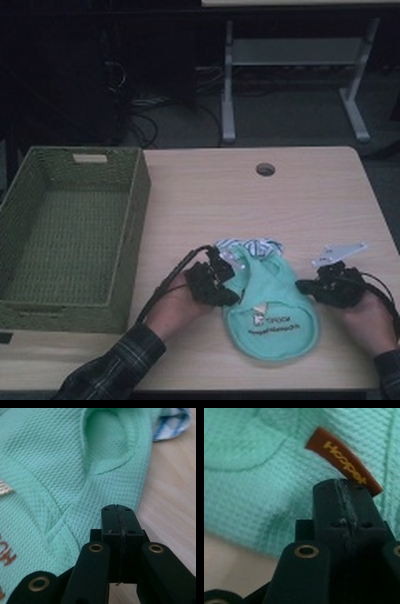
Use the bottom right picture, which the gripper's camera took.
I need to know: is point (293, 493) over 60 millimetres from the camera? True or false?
true

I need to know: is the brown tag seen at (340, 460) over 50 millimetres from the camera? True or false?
true

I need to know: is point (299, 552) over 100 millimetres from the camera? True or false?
false

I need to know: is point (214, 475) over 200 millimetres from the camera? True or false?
false

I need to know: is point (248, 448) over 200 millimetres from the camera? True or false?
false

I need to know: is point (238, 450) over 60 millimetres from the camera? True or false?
true

